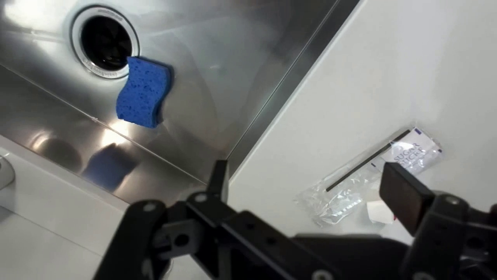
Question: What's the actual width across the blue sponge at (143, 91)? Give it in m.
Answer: 0.074

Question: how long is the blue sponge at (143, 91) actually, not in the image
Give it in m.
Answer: 0.117

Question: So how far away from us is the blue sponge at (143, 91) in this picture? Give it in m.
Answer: 0.487

